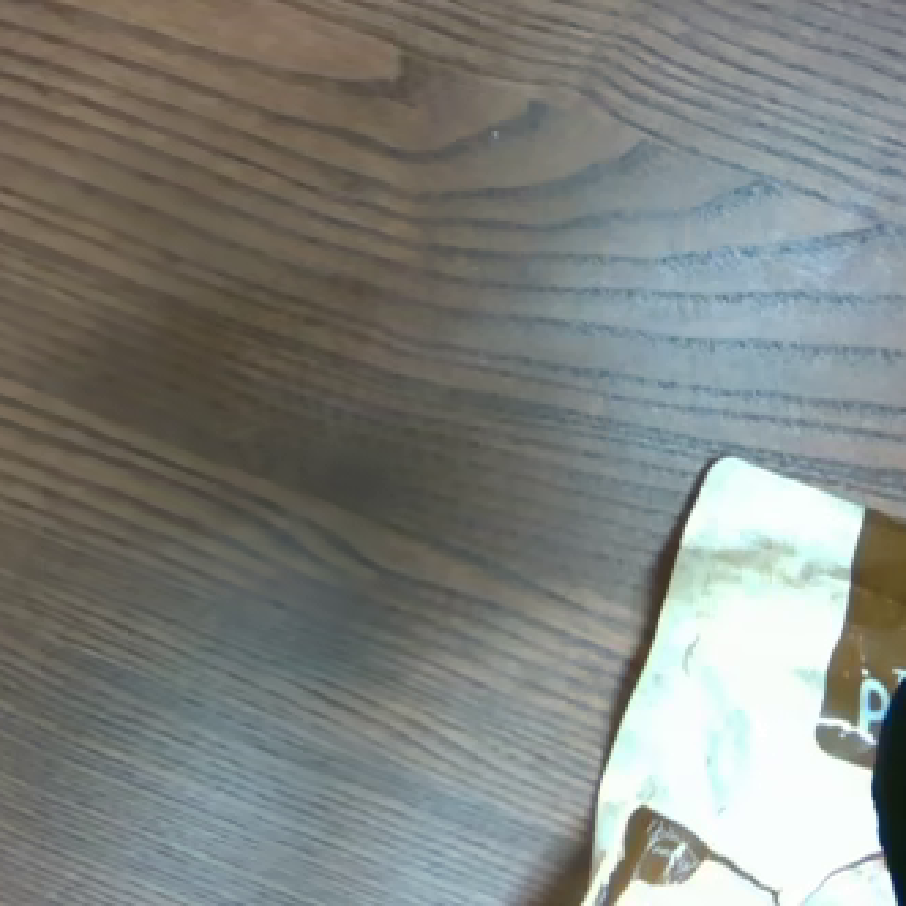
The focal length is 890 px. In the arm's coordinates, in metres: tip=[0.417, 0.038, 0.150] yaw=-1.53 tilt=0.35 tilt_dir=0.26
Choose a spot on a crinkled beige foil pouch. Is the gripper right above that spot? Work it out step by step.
Crinkled beige foil pouch: pixel (830, 604)
Where the gripper would land: (437, 474)
Offset right in the picture: about 0.110 m
Offset up in the picture: about -0.034 m
Picture right, in the arm's axes = (cos(yaw), sin(yaw)) = (cos(-1.53), sin(-1.53)) = (0.041, -0.999)
Picture up, in the arm's axes = (-sin(yaw), cos(yaw)) = (0.999, 0.041)
Move = offset right * picture right + offset up * picture up = 0.110 * (0.041, -0.999) + (-0.034) * (0.999, 0.041) = (-0.029, -0.111) m
Target = tip + move = (0.417, 0.038) + (-0.029, -0.111) = (0.388, -0.073) m
Length of the move = sqrt((-0.029)^2 + (-0.111)^2) = 0.115 m
Lined up (within 0.02 m)? 0.115 >= 0.02, so no
